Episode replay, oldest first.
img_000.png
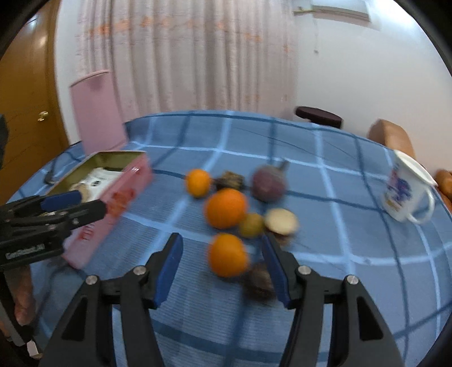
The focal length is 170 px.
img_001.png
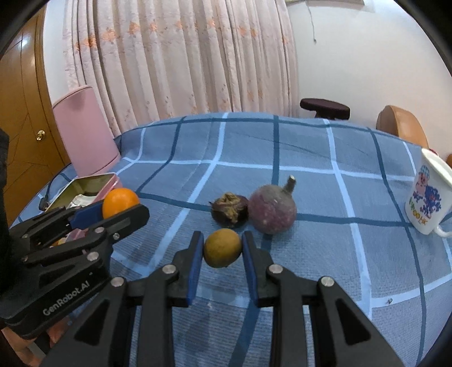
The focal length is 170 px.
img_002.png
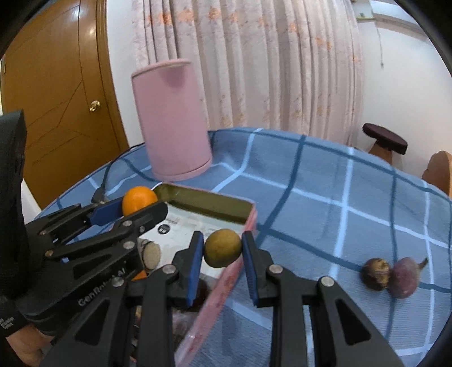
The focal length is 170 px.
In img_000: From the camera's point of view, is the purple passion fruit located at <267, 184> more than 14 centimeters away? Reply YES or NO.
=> YES
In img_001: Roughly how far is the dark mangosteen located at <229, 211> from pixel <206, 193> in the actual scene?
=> It's about 7.2 centimeters.
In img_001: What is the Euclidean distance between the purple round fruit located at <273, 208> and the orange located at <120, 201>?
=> Estimated: 13.0 centimeters.
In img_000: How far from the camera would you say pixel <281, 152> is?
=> Approximately 33.1 centimeters.
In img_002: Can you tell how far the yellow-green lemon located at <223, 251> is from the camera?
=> 10.7 centimeters from the camera.
